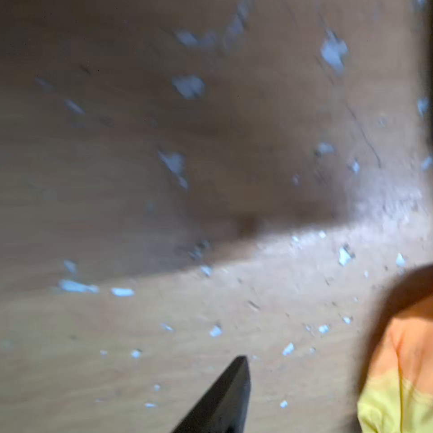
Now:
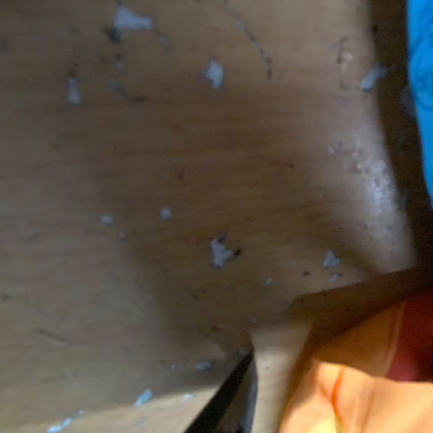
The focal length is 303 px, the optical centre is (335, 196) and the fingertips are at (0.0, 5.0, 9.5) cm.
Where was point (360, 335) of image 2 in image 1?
[419, 308]
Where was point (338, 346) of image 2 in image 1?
[404, 315]
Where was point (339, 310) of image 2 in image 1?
[403, 292]
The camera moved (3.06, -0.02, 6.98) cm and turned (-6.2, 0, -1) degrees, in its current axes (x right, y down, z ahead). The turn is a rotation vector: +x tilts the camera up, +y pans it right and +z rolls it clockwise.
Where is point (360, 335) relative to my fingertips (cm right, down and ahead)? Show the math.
In image 1: (419, 308)
Lens distortion: small
Without the rotation = (419, 308) rotated by (6.2, 0, 1) degrees = (415, 273)
Disparity in y = 273 - 335 = -62 px
Pixels from centre = 273 - 196 = 77 px
Depth = (focal length * move down - pixels from centre * move ahead) / disparity = (303 * (-0.02) - 77 * 6.98) / (-62) = (-6.06 - 537.46) / (-62) = -543.52 / (-62) = 8.8 cm
Right of the camera ≈ 0.7 cm
Down from the camera ≈ 3.8 cm
From the fingertips = (right, down, depth) - fingertips = (0.7, 3.8, 8.8) - (0.0, 5.0, 9.5) = (0.7, -1.2, -0.7) cm
Between the fingers? maybe
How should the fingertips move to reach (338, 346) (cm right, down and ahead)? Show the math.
In image 1: (404, 315)
Lens distortion: small
Without the rotation = (404, 315) rotated by (6.2, 0, 1) degrees = (400, 280)
Disparity in y = 280 - 346 = -66 px
Pixels from centre = 280 - 196 = 84 px
Depth = (focal length * move down - pixels from centre * move ahead) / disparity = (303 * (-0.02) - 84 * 6.98) / (-66) = (-6.06 - 586.32) / (-66) = -592.38 / (-66) = 9.0 cm
Right of the camera ≈ 0.1 cm
Down from the camera ≈ 4.2 cm
From the fingertips = (right, down, depth) - fingertips = (0.1, 4.2, 9.0) - (0.0, 5.0, 9.5) = (0.1, -0.8, -0.5) cm
Between the fingers? maybe
